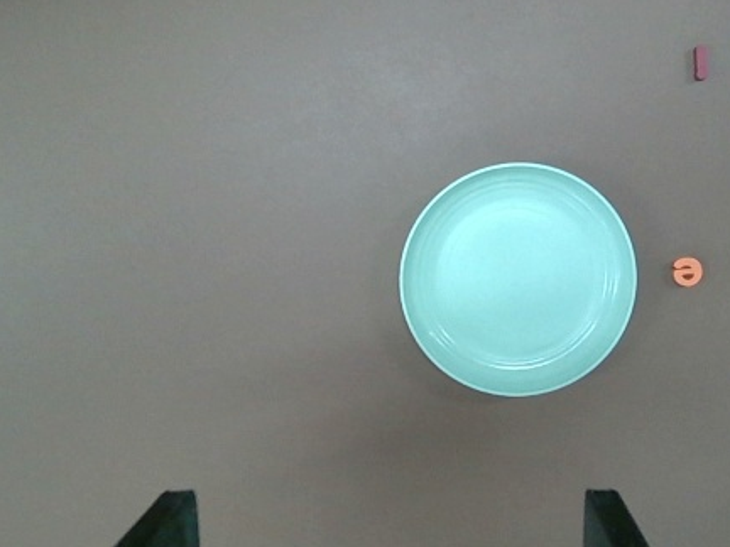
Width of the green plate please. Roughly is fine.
20cm

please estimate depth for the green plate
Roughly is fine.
57cm

